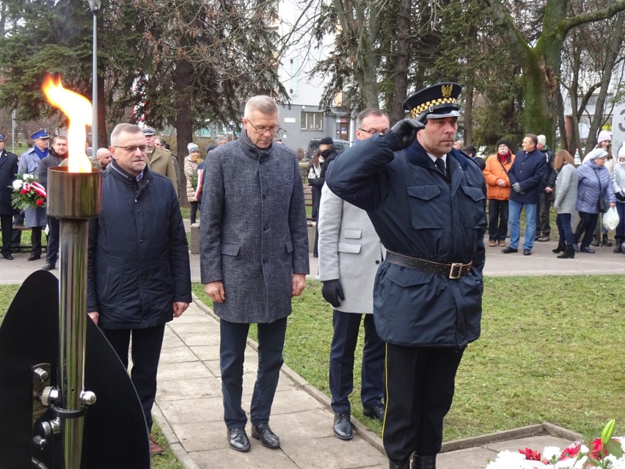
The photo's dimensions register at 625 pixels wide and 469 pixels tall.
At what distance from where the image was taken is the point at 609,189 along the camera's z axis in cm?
1430

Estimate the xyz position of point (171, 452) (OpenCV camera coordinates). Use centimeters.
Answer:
(-84, 130, 463)

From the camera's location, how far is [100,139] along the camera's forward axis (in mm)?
25156

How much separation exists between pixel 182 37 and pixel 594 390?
61.1 ft

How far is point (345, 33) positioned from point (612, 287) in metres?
11.3

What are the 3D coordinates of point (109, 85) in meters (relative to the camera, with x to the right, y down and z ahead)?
(-6.54, -4.80, 24.98)

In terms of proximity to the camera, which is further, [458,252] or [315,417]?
[315,417]

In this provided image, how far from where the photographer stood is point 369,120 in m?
4.91

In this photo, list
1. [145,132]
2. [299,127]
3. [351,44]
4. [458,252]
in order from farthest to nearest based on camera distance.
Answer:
[299,127] → [351,44] → [145,132] → [458,252]

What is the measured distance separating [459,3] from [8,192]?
1249cm

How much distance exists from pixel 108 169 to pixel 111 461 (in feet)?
9.46

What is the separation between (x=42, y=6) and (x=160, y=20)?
5.75m

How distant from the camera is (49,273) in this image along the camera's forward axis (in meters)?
1.69

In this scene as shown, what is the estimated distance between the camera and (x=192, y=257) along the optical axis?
13359 millimetres

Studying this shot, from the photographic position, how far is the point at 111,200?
434cm

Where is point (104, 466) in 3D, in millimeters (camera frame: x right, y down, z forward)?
(-476, 531, 1772)

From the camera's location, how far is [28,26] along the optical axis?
2300cm

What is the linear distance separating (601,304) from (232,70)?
14.1 meters

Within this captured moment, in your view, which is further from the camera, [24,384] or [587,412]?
[587,412]

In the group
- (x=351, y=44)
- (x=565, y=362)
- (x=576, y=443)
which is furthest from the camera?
(x=351, y=44)

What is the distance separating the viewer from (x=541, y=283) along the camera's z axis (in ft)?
36.2

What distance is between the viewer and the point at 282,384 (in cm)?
612

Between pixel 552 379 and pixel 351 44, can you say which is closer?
pixel 552 379
